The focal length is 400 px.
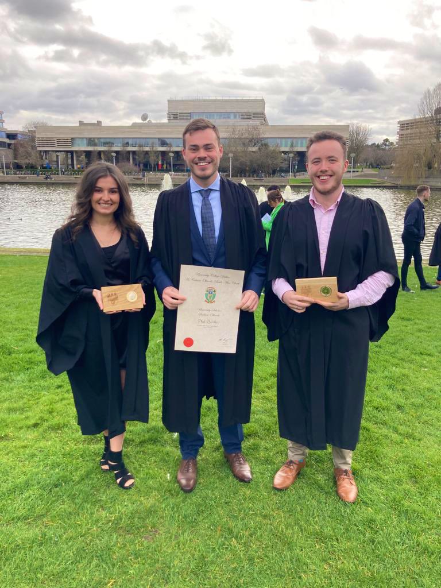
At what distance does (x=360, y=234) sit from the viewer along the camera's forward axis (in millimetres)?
2590

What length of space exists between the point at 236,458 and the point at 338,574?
1076 mm

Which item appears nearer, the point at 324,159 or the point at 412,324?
the point at 324,159

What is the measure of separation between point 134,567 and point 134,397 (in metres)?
1.04

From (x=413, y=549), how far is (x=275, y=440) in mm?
1330

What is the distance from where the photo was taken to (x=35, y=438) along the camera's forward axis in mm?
3473

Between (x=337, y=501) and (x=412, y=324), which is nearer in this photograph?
(x=337, y=501)

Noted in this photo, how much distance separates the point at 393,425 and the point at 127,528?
2.48m

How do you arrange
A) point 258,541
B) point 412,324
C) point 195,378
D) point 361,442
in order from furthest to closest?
point 412,324, point 361,442, point 195,378, point 258,541

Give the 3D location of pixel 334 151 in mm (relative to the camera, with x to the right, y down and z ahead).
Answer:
(731, -912, 2572)

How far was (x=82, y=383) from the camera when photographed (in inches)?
114

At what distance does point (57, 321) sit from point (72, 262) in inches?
18.9

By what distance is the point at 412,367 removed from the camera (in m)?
4.88

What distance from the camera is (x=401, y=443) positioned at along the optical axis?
3.43 metres

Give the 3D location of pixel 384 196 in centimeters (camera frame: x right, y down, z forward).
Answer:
(1613, -964, 3947)

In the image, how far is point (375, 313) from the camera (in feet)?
9.23

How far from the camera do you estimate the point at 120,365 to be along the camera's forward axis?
295 centimetres

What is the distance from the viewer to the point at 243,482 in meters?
3.01

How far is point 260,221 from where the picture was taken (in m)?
2.93

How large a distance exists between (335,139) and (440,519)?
257 centimetres

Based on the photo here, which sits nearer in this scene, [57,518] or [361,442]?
[57,518]

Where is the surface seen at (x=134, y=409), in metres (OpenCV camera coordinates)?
(-0.63, 0.85, 2.96)

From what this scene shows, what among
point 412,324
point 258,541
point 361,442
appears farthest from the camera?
point 412,324
